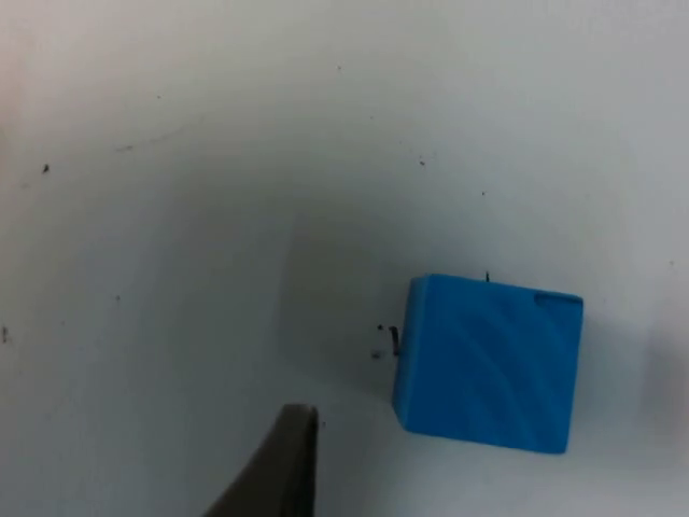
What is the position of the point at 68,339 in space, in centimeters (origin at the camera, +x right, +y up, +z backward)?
(-10.2, -2.3, -24.7)

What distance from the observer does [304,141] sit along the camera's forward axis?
25.5 centimetres

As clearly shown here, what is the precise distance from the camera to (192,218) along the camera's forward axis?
252 mm

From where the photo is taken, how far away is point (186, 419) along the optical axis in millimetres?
243

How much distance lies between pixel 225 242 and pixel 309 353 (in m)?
0.053

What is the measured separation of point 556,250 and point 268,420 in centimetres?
12.6

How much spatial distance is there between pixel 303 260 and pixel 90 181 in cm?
8.7

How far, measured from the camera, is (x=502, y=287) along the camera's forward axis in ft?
0.660

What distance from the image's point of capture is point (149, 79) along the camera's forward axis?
0.258m

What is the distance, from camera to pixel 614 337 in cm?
24.6

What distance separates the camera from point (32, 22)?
10.21 inches

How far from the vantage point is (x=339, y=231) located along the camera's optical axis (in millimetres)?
251

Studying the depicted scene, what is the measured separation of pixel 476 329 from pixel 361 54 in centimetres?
12.4

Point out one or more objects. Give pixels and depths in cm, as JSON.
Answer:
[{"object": "cube", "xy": [490, 360], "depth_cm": 19.9}]

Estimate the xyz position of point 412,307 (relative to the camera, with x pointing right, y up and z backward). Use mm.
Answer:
(24, -11, -231)
